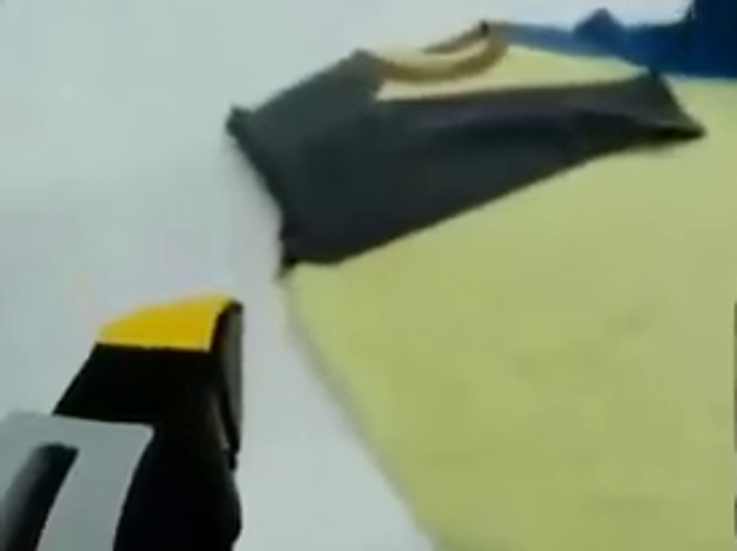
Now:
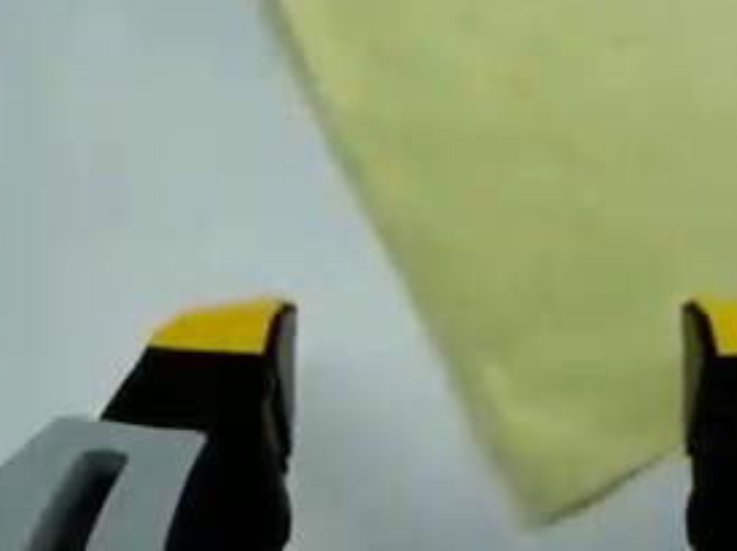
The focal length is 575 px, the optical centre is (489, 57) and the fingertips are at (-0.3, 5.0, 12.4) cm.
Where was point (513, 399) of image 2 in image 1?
out of view
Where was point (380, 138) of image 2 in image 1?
[420, 464]
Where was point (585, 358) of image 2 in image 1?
out of view
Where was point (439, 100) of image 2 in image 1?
[470, 418]
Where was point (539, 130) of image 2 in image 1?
[563, 430]
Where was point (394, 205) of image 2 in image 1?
[442, 519]
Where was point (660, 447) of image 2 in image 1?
out of view
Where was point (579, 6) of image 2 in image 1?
[585, 295]
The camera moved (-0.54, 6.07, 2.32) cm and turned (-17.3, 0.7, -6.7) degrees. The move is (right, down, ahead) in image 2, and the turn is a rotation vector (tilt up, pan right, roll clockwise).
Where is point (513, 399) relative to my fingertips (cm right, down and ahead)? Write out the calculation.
In image 1: out of view, so can't triangulate
Depth by eye: about 13.7 cm
Right of the camera: about 0.6 cm
Down from the camera: about 9.4 cm
From the fingertips = (right, down, depth) - fingertips = (0.6, 9.4, 13.7) - (-0.3, 5.0, 12.4) = (0.9, 4.4, 1.3) cm
Between the fingers? no
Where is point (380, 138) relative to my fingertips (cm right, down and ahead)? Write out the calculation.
In image 1: (420, 464)
Lens distortion: too large to triangulate
Depth by eye: about 19.1 cm
Right of the camera = (x - centre x) * depth / focal length = (380 - 489) * 19.1 / 575 = -3.6 cm
Down from the camera = (y - centre y) * depth / focal length = (138 - 57) * 19.1 / 575 = 2.7 cm
From the fingertips = (right, down, depth) - fingertips = (-3.6, 2.7, 19.1) - (-0.3, 5.0, 12.4) = (-3.3, -2.3, 6.7) cm
Between the fingers? no
